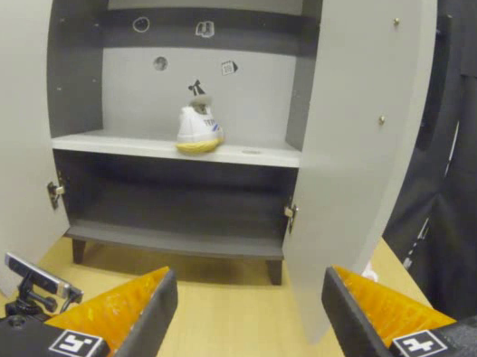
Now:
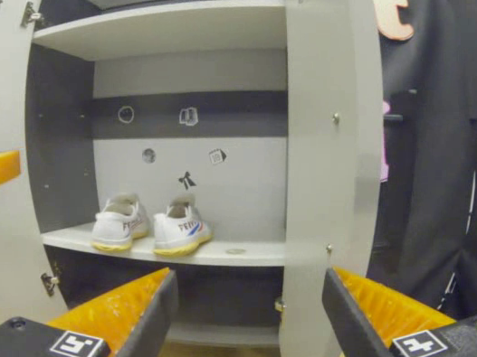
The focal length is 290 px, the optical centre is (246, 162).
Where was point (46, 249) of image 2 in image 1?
[55, 155]
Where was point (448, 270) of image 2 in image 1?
[423, 213]
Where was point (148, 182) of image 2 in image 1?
[157, 88]
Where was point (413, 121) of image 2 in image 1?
hidden
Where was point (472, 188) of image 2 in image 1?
[454, 137]
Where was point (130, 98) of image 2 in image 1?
[147, 10]
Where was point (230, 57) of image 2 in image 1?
out of view
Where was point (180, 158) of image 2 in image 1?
[191, 67]
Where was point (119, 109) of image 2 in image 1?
[135, 20]
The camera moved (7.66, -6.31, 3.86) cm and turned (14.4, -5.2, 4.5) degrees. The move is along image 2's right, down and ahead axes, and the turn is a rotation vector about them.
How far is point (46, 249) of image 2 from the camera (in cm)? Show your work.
In image 1: (55, 155)
Lens distortion: too large to triangulate
Estimated depth ≈ 45.0 cm
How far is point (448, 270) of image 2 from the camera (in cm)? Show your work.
In image 1: (423, 213)
Lens distortion: too large to triangulate
Estimated depth ≈ 90.6 cm
